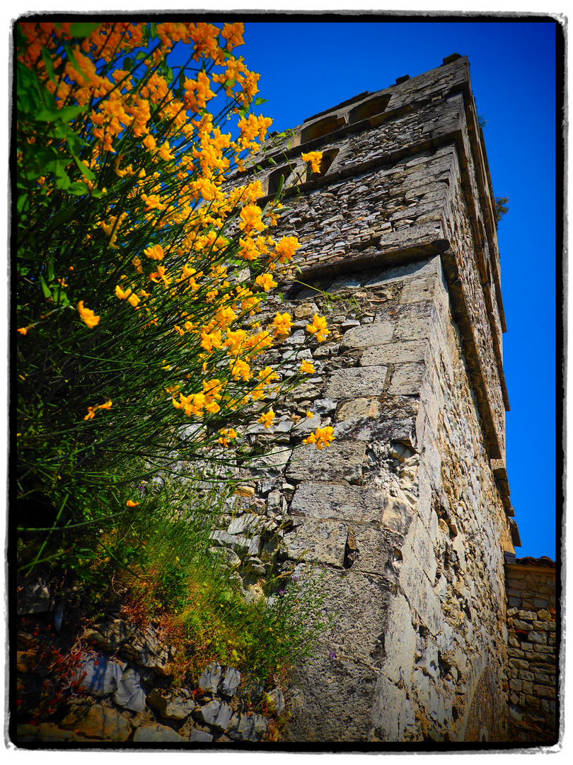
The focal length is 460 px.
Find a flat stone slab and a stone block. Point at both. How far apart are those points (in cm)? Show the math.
Flat stone slab: pixel (330, 502), depth ≈ 296.2 cm
Stone block: pixel (399, 640), depth ≈ 252.2 cm
Difference across the image ≈ 72.6 cm
Depth difference = 296.2 - 252.2 = 44.0 cm
Distance = √(difference across the image² + depth difference²) = √(72.6² + 44.0²) = 84.9 cm
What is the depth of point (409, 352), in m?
3.402
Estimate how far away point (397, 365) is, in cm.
339.1
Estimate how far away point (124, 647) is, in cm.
214.9
